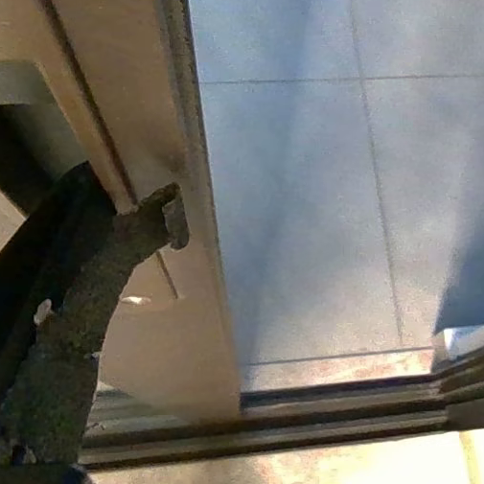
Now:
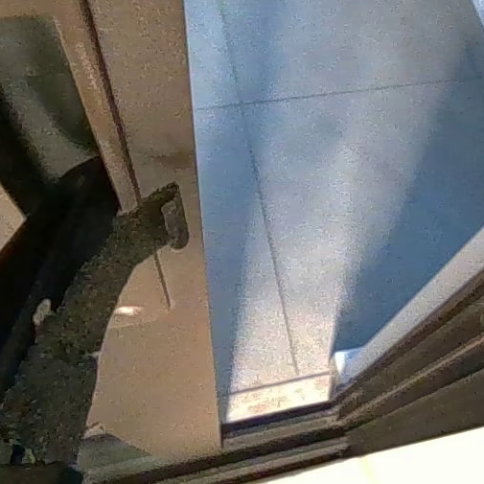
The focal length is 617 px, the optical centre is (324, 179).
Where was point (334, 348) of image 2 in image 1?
[440, 324]
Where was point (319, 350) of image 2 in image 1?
[424, 325]
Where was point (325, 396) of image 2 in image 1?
[427, 369]
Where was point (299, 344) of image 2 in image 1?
[405, 317]
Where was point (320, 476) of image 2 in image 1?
[420, 445]
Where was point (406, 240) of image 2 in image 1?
out of view
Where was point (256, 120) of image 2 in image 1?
[375, 95]
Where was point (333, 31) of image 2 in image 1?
[455, 13]
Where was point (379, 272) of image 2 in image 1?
out of view
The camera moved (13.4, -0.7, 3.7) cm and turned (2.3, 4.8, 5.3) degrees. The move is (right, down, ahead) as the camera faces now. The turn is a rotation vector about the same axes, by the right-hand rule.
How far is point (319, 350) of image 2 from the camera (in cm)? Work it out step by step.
Same point in image 1: (424, 325)
Lens distortion: small
Without the rotation = (424, 325) rotated by (-2.3, -4.8, -5.3) degrees = (386, 342)
Disparity in x = 386 - 319 = 67 px
Pixels from centre = 386 - 324 = 62 px
Depth = (focal length * move right - pixels from centre * move ahead) / disparity = (617 * 13.4 - 62 * 3.7) / 67 = (8267.8 - 229.4) / 67 = 8038.4 / 67 = 120.0 cm
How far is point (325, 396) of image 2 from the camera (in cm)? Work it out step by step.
Same point in image 1: (427, 369)
Lens distortion: small
Without the rotation = (427, 369) rotated by (-2.3, -4.8, -5.3) degrees = (394, 386)
Disparity in x = 394 - 325 = 69 px
Pixels from centre = 394 - 324 = 70 px
Depth = (focal length * move right - pixels from centre * move ahead) / disparity = (617 * 13.4 - 70 * 3.7) / 69 = (8267.8 - 259) / 69 = 8008.8 / 69 = 116.1 cm
